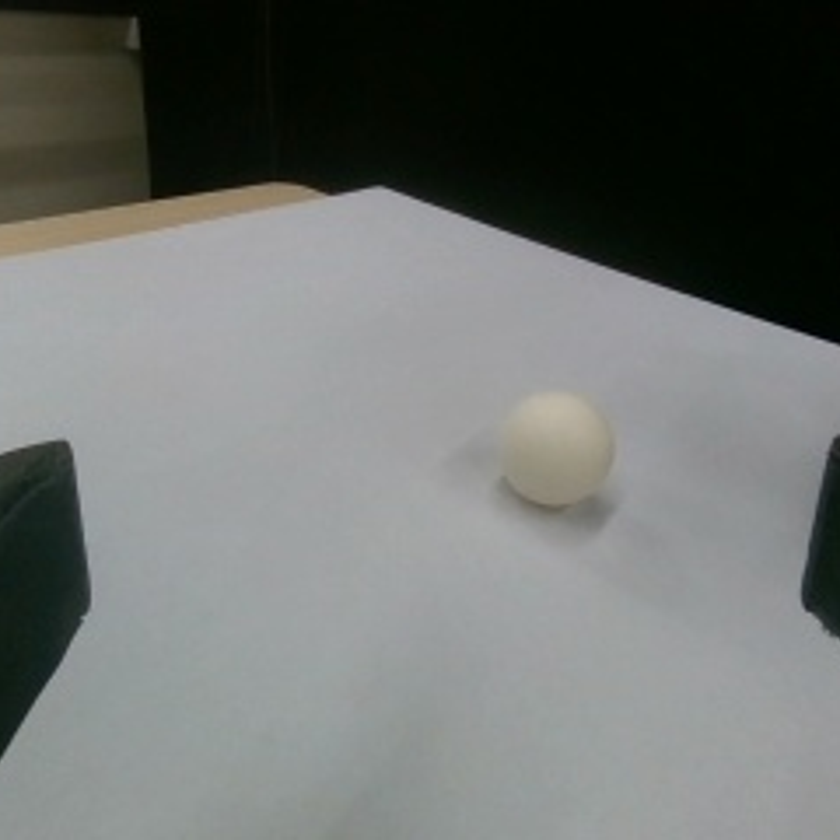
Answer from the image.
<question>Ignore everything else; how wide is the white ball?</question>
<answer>0.037 metres.</answer>
